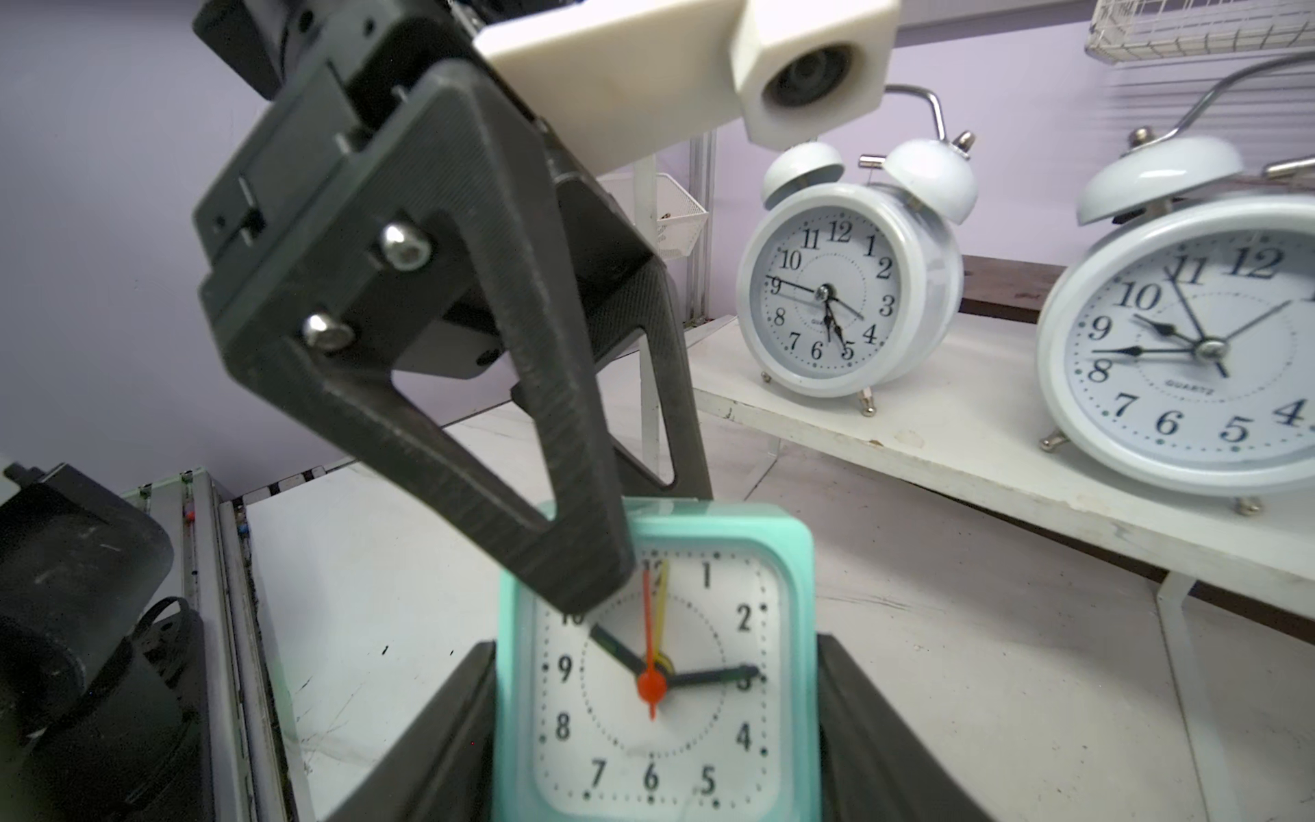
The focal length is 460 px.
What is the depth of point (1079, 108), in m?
0.450
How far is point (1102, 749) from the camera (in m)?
0.241
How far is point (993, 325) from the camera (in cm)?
29.8
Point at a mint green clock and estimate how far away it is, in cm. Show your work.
Location: (659, 694)
Edges: (496, 661), (815, 661)
Size in the image = 815 - 496 = 319 px
True size ≈ 5.7 cm
Depth = focal length · true size / size in the image = 460 · 5.7 / 319 = 8.2 cm
